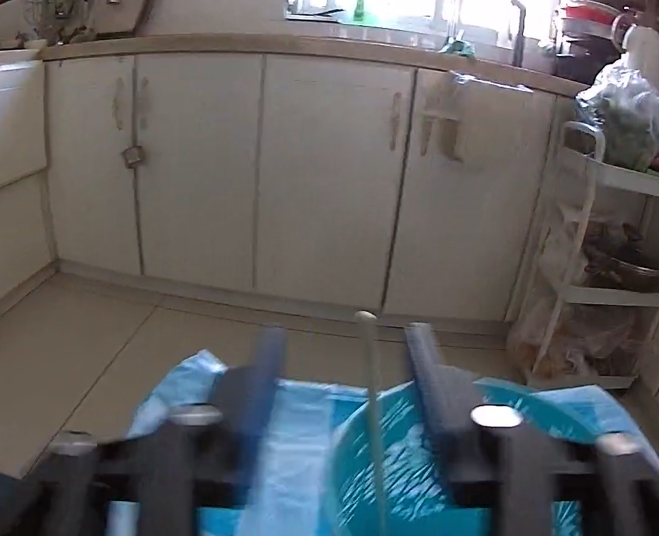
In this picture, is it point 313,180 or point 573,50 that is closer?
point 313,180

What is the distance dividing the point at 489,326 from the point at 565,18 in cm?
103.1

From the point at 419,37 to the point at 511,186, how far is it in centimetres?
72.8

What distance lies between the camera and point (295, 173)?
1.041m

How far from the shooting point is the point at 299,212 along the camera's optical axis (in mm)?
1087

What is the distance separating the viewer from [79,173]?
109.5 cm

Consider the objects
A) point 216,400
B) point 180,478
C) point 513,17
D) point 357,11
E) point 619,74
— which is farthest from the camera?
point 357,11

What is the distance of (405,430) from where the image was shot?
0.653 feet

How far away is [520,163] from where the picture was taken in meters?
0.955

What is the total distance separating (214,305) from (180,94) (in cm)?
63.0

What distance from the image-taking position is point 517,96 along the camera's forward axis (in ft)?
2.537

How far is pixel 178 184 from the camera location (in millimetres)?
1085

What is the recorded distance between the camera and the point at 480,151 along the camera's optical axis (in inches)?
33.73

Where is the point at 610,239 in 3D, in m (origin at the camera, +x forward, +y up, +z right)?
(0.895, 0.057, 0.712)

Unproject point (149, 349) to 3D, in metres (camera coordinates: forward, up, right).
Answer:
(1.045, -0.224, -0.482)

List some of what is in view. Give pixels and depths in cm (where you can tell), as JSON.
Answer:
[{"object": "white shelf trolley", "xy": [603, 264], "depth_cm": 82.2}, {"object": "bucket", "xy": [398, 524], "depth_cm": 23.4}, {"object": "chopstick", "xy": [374, 428]}]

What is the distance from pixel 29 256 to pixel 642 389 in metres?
1.880
